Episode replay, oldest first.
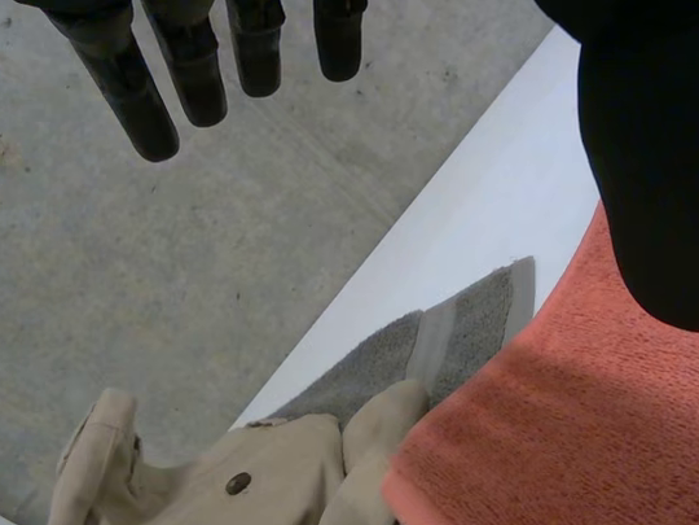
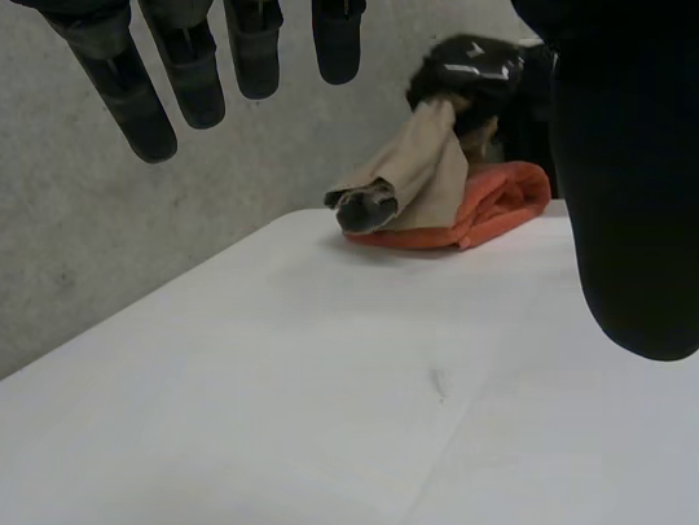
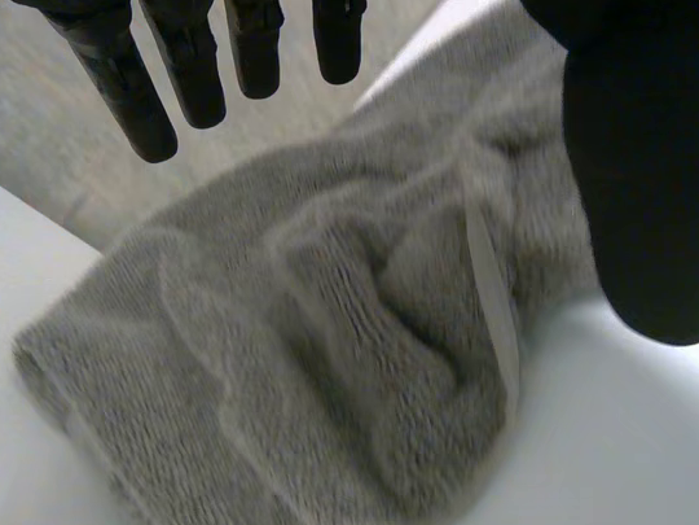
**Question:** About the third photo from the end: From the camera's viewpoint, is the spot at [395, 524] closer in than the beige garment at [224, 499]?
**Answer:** Yes

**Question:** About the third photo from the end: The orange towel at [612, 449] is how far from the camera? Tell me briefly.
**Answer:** Close to 19.2 cm.

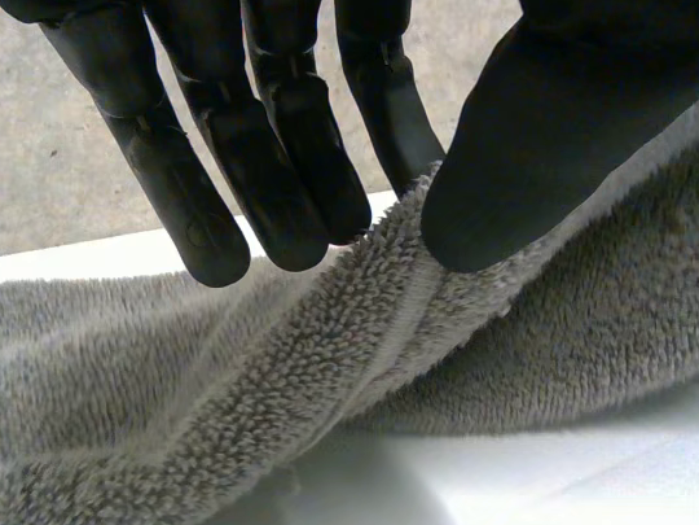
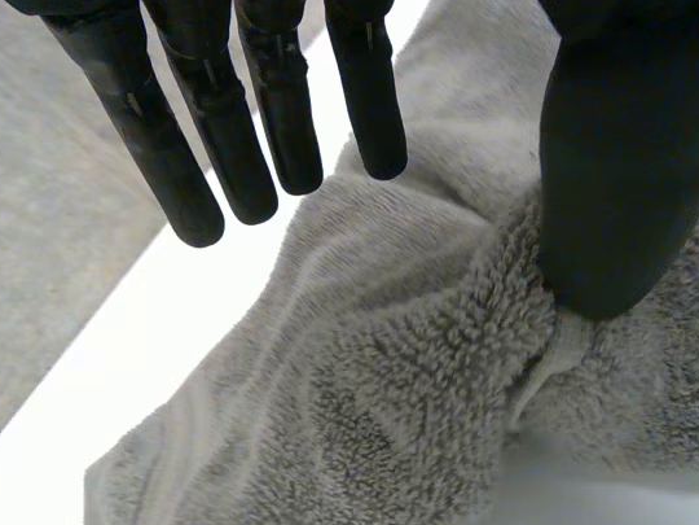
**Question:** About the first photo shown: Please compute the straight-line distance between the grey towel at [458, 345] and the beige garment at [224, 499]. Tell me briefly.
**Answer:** Close to 17.2 cm.

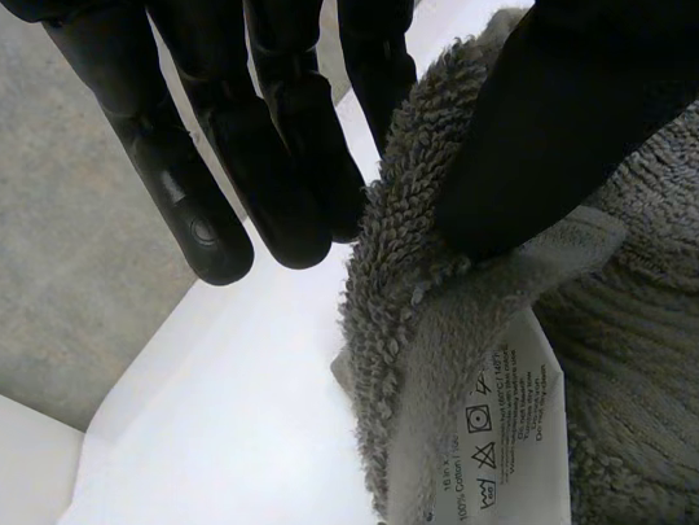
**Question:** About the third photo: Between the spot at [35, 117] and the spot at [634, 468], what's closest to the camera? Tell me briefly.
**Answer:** Going with the spot at [634, 468].

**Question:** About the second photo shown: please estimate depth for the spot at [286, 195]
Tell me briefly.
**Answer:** Approximately 98.9 cm.

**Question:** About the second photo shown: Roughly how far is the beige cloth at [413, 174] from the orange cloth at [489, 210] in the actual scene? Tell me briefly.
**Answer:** Straight line: 11.6 cm.

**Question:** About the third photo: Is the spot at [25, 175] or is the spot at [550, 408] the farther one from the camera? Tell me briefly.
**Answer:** The spot at [25, 175], by depth.

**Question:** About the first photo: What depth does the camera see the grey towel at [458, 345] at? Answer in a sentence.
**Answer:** The grey towel at [458, 345] sits about 33.4 cm away.

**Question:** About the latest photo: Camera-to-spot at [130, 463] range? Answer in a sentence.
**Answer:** It's about 40.3 cm away.

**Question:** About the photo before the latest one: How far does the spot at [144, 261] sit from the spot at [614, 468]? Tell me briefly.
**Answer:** Roughly 54.7 cm.

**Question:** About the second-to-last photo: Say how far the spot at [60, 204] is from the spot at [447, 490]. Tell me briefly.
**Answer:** Roughly 56.7 cm.

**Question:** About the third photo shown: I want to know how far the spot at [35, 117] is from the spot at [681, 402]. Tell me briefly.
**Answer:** Just about 49.8 cm.

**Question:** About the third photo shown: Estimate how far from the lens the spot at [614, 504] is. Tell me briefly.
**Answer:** Close to 12.4 cm.

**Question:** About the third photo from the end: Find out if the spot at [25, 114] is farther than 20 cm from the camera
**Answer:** Yes

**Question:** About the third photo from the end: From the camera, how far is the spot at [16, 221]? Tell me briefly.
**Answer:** Somewhere near 54.8 cm.

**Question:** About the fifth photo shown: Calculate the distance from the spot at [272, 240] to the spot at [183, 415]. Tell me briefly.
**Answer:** Just about 14.4 cm.

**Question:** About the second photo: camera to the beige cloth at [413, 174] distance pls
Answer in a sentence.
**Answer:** I'd say 56.7 cm.

